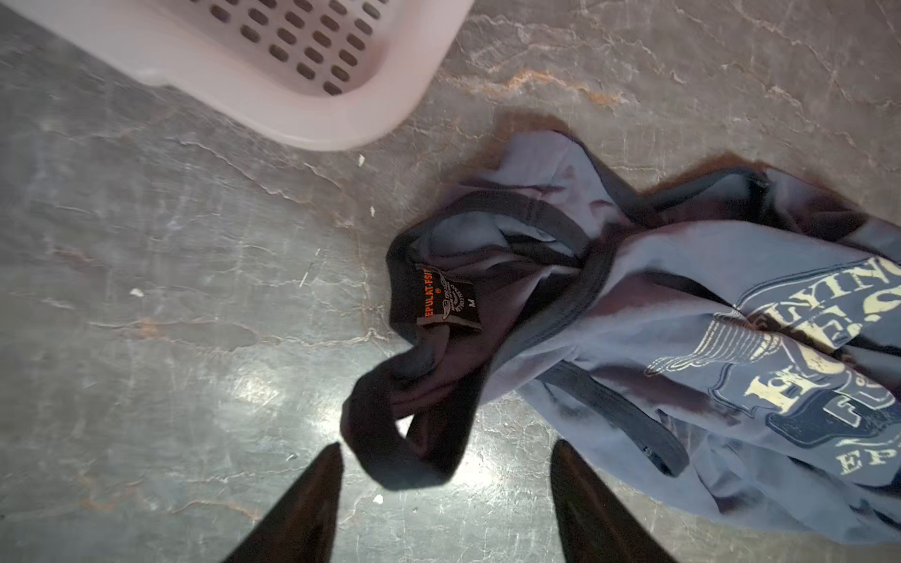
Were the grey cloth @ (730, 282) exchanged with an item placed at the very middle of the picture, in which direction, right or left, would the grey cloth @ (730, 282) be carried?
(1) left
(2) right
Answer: 1
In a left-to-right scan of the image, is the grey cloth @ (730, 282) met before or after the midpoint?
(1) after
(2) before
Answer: 1
